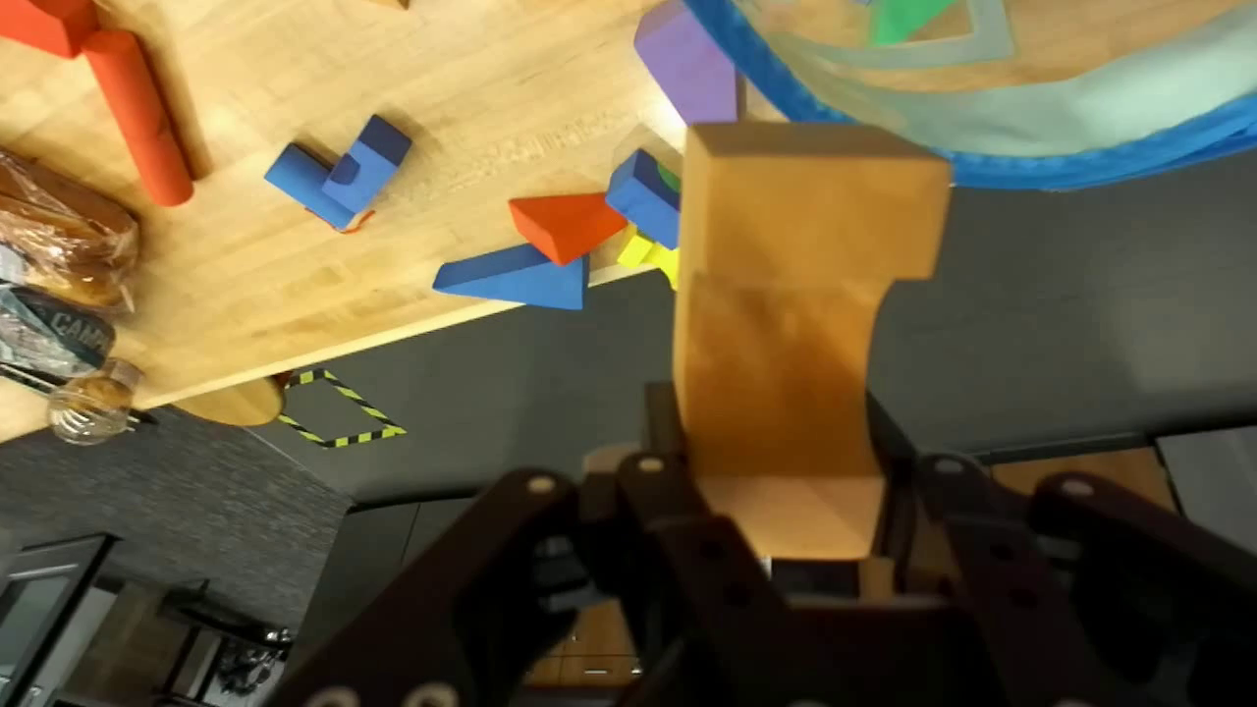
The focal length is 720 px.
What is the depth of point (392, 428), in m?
2.665
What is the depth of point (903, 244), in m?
0.122
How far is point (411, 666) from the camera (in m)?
0.081
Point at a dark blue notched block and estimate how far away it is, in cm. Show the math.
Position in the image: (364, 170)
Edge pixels: (340, 202), (395, 128)
Span in pixels = sqrt((395 - 340)**2 + (202 - 128)**2) = 92 px
Real span ~ 7.9 cm
Depth = focal length * real span / span in pixels = 720 * 7.9 / 92 = 61.8 cm
